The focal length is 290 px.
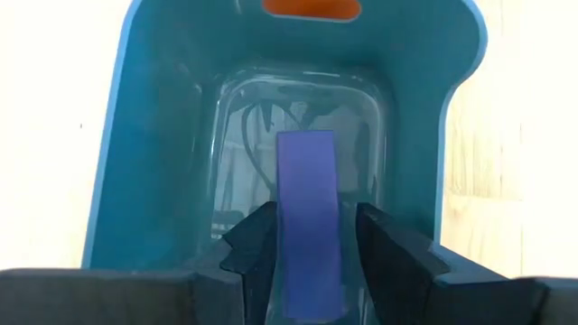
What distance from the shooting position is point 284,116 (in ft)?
0.474

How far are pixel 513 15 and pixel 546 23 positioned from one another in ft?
0.058

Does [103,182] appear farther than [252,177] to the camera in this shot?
No

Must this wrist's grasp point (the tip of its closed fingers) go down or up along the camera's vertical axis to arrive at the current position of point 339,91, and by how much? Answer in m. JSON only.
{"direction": "up", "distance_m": 0.056}

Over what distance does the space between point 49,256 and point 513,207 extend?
230 mm

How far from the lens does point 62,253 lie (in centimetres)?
14.2

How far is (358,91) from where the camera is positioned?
0.146 meters

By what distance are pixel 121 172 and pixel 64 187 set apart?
3.25 inches

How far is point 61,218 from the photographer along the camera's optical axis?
0.143m

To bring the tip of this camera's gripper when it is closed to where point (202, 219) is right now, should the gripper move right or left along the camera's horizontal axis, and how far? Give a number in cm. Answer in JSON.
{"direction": "left", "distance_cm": 5.2}

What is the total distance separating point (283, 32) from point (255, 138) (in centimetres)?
5.0

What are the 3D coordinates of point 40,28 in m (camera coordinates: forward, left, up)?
(0.151, 0.131, 0.071)

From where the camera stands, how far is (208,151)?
0.141m

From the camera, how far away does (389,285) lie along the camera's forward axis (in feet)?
0.250

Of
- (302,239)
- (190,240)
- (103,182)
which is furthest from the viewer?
(190,240)

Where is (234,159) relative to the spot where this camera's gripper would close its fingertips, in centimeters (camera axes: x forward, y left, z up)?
(3.3, 3.8, 2.2)

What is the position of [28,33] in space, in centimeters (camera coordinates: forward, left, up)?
(15.1, 13.7, 6.8)

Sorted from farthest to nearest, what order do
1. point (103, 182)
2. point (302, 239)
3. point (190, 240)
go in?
point (190, 240)
point (302, 239)
point (103, 182)

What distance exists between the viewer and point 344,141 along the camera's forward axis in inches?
5.63

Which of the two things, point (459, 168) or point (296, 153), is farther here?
point (459, 168)

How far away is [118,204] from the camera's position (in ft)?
0.292

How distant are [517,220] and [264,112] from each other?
0.136 meters

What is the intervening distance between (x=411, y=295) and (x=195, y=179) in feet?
0.339

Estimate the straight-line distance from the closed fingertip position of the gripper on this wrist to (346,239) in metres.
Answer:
0.036

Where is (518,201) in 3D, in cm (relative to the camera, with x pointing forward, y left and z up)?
(14.2, -11.2, -1.8)

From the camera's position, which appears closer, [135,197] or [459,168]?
[135,197]

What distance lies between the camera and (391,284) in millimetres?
75
